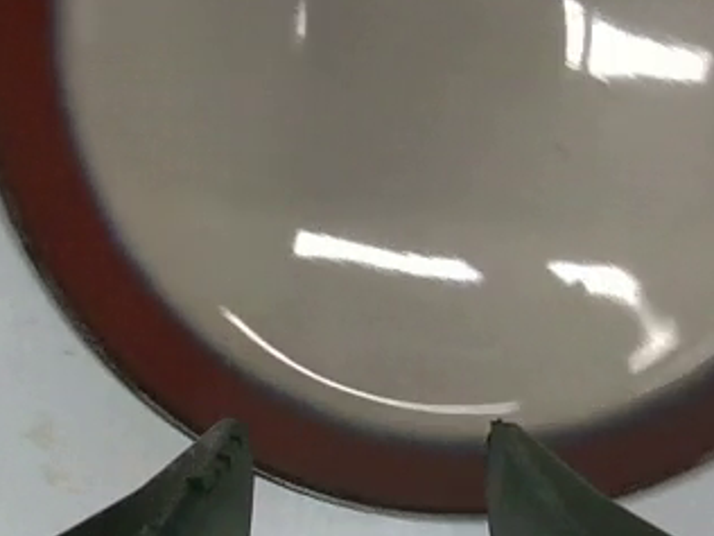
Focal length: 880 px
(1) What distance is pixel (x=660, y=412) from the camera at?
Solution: That's 20.5 centimetres.
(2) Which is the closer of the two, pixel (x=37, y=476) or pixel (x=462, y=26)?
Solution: Going with pixel (x=462, y=26).
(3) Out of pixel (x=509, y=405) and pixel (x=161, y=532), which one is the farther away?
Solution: Pixel (x=509, y=405), it's more distant.
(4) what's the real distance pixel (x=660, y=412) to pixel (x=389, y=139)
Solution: It comes to 9.0 centimetres.
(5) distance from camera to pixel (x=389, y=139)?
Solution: Looks like 19.9 centimetres.
